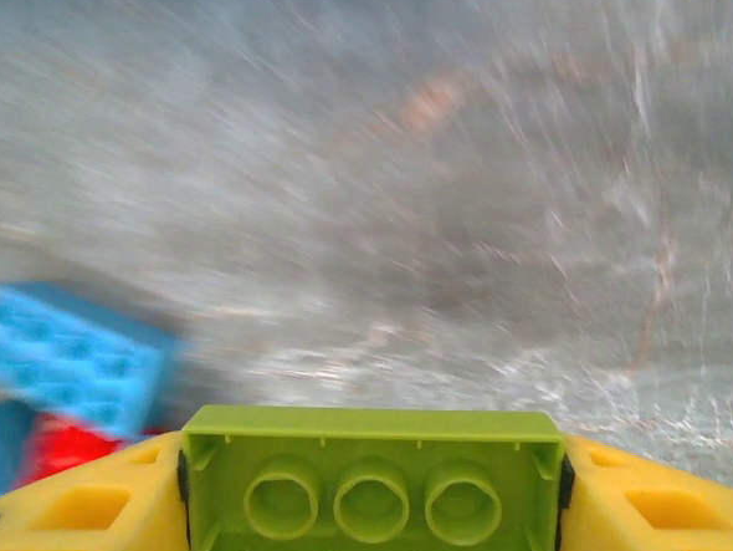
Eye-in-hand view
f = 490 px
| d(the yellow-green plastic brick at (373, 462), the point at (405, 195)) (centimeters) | 9 |
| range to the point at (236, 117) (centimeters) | 16 |
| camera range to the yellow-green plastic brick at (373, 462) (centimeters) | 8 |
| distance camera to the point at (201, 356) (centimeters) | 17 |
